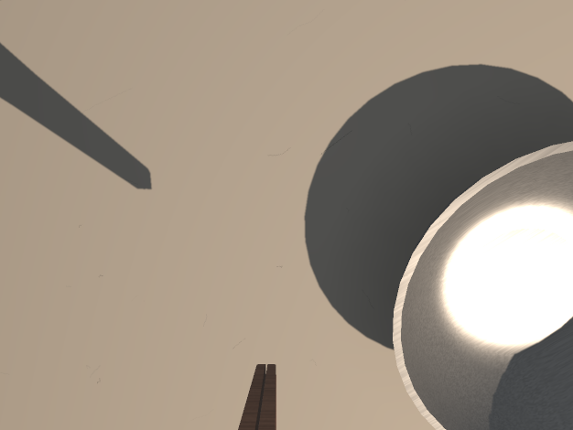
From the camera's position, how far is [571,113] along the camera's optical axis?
15.4 cm

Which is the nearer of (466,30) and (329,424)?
(466,30)

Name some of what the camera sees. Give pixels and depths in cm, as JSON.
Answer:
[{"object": "bowl", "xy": [499, 303], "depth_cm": 17.0}]

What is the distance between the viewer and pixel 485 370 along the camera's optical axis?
172 mm

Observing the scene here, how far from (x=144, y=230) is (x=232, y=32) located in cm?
9.8

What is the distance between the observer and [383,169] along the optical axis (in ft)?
0.54

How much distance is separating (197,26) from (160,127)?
4.6 cm

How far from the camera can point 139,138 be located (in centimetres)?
16.7

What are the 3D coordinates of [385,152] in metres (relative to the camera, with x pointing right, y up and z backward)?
(0.044, 0.028, -0.162)

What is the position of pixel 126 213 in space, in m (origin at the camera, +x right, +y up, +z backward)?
(-0.076, 0.001, -0.175)

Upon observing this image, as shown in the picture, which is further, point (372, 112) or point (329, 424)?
point (329, 424)

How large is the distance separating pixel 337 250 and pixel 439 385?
0.241 ft

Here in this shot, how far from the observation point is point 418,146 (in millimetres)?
160

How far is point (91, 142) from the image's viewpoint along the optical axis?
0.552 ft

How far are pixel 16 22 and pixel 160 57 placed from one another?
0.06m

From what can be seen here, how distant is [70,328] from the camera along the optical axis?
191 millimetres

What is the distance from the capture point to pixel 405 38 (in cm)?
15.1

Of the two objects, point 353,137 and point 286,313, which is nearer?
point 353,137
